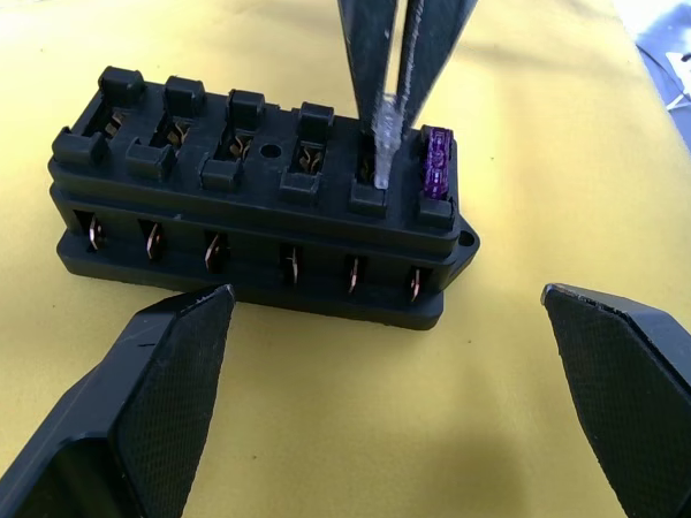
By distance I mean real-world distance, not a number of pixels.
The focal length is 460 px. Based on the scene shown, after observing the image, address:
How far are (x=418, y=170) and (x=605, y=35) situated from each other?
0.18 meters

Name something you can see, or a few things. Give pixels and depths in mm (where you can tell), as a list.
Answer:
- grey-clear fuse (386,137)
- seated purple fuse (435,164): 99 mm

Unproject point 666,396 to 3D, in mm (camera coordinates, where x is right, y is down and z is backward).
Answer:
(46, 20, -63)

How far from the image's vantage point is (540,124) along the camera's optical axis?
0.17 m

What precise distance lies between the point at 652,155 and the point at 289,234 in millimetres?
152

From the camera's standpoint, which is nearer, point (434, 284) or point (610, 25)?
point (434, 284)

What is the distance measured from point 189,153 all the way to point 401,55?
1.97 inches

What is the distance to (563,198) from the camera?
0.488 ft

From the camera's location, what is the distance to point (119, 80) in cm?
10.4

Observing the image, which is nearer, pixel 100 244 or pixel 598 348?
pixel 598 348

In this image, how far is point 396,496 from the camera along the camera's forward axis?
92mm

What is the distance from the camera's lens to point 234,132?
0.11 metres

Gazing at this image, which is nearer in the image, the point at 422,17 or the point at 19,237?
the point at 422,17

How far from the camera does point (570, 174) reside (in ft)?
0.52

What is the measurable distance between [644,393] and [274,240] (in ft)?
0.24

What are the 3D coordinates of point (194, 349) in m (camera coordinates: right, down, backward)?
(-0.027, 0.016, -0.080)

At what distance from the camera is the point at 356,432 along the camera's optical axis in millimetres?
98

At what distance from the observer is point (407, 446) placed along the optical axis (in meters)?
0.10
